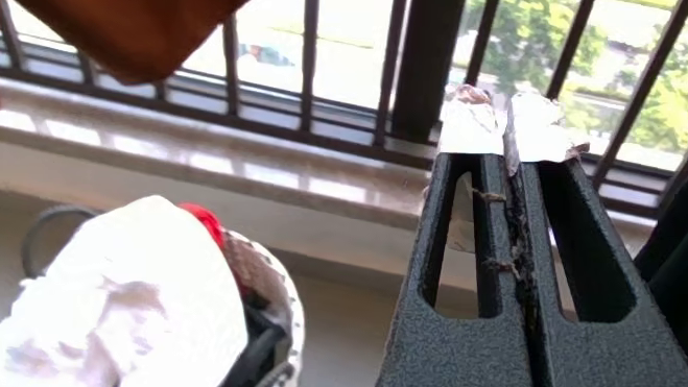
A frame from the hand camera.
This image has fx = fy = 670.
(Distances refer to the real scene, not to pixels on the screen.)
The distance from point 166,355 to point 46,309 is 0.144 meters.
Straight-line distance, point 259,80 to point 149,289: 0.381 meters.
The range from the camera to point 490,68 is 0.919 meters.
From the camera, point 259,80 is more distant than point 453,0 by 0.215 meters.
The distance from the camera to point 149,289 is 0.802 meters.
